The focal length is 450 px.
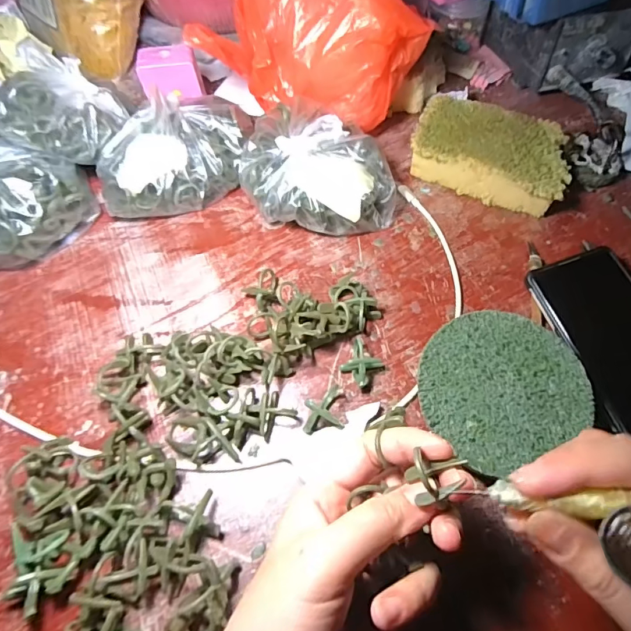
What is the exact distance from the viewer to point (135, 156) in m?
0.364

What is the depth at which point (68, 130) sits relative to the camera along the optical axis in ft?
1.185

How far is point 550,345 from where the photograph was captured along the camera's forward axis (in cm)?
29.1

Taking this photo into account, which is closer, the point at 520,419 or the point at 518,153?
the point at 520,419

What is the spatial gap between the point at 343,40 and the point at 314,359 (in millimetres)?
260

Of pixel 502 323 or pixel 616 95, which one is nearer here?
pixel 502 323

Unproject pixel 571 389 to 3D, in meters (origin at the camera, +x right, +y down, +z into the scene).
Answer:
(0.166, 0.047, 0.277)

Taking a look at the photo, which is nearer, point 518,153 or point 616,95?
point 518,153

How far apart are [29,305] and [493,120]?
16.23 inches

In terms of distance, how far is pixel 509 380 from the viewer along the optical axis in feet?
0.931

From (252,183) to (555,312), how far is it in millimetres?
260

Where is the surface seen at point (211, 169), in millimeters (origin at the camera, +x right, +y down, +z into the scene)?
(-86, -126, 380)

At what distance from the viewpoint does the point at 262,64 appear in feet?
1.237

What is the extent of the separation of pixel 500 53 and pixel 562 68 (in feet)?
0.282

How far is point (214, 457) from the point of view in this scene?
30.3cm

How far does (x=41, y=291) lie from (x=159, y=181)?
0.121 meters

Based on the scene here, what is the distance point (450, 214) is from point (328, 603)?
30.7 cm

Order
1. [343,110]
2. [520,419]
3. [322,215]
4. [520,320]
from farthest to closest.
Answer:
[343,110] → [322,215] → [520,320] → [520,419]

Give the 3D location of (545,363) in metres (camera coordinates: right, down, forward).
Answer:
(0.155, 0.031, 0.286)

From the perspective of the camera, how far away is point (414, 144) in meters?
0.378

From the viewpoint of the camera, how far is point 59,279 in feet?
1.224

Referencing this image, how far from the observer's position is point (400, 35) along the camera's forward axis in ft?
1.123

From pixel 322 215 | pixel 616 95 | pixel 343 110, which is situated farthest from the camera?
pixel 616 95
